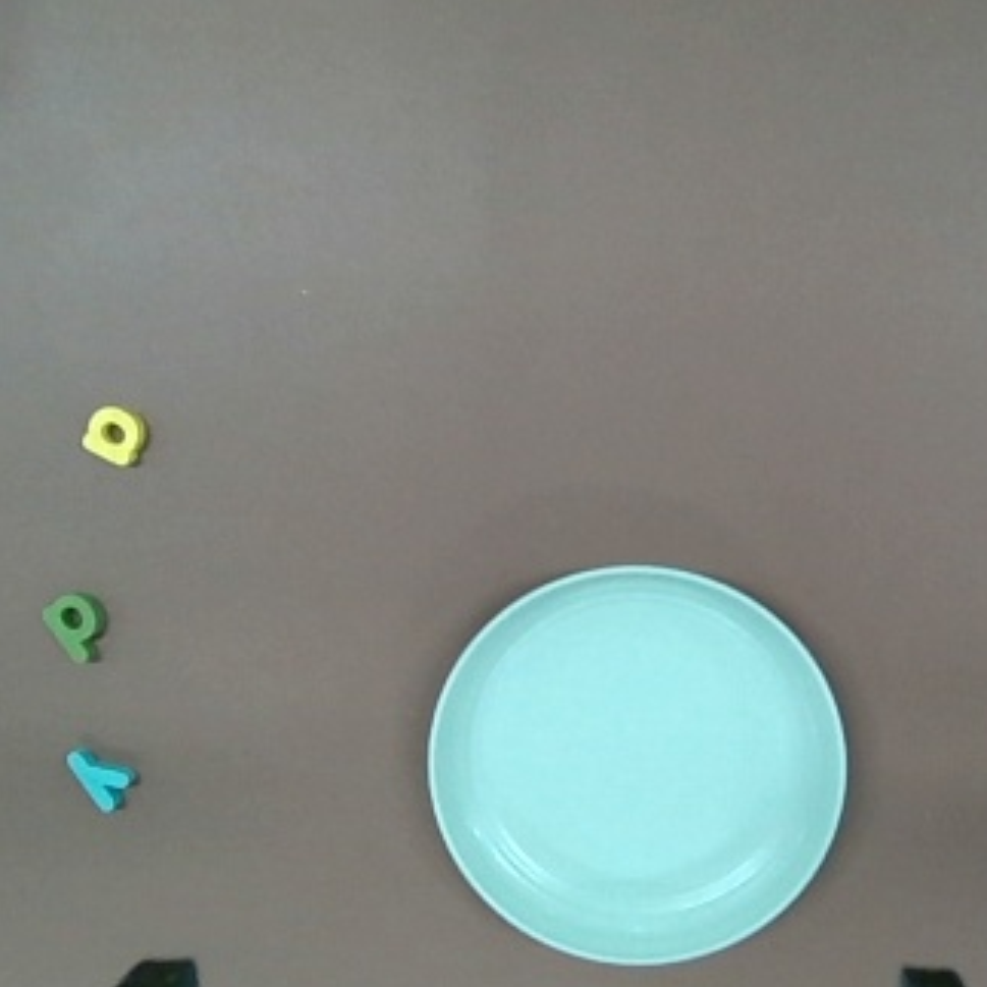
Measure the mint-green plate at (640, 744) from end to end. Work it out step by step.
Real size: about 19.9 cm
Opposite edges: (429, 765), (844, 765)
Size in pixels = 844 - 429 = 415 px
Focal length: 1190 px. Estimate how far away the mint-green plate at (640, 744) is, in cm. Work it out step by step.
Distance from the camera = focal length * real size / size in pixels = 1190 * 19.9 / 415 = 57.1 cm
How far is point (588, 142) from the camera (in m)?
0.539
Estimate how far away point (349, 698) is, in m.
0.588
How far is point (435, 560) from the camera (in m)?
0.575
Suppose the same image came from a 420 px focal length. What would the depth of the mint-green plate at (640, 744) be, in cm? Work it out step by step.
Distance from the camera = focal length * real size / size in pixels = 420 * 19.9 / 415 = 20.1 cm
